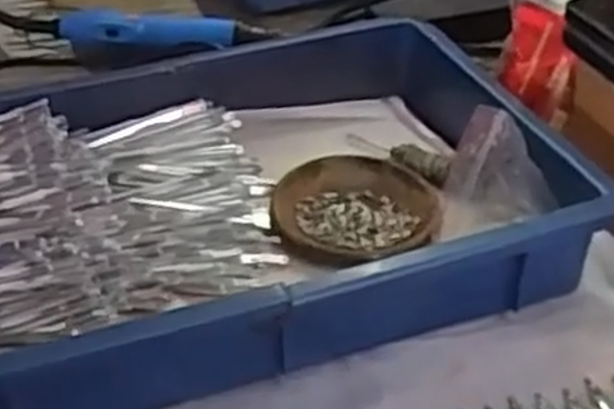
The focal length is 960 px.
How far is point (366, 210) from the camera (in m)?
0.66
